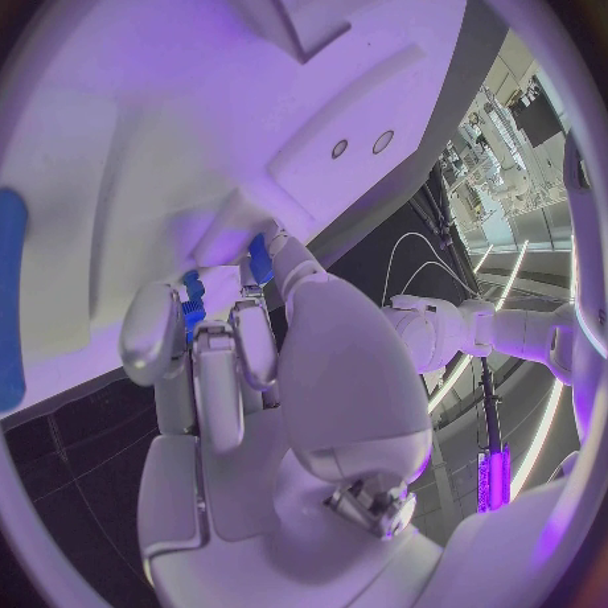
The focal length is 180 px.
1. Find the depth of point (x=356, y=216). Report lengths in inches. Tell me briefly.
From the lens, point (x=356, y=216) is about 11.4 inches away.
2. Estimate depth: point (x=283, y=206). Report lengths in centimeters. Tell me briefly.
The estimated depth of point (x=283, y=206) from the camera is 12.7 centimeters.
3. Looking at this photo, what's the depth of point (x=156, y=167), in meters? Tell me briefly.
Point (x=156, y=167) is at a depth of 0.043 meters.
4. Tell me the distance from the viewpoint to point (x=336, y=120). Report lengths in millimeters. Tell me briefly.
The z-distance from the camera to point (x=336, y=120) is 75 millimeters.
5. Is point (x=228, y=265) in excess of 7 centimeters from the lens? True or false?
True.
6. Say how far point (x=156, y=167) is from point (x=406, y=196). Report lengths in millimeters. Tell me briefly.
Straight-line distance, point (x=156, y=167) to point (x=406, y=196): 559 millimeters.
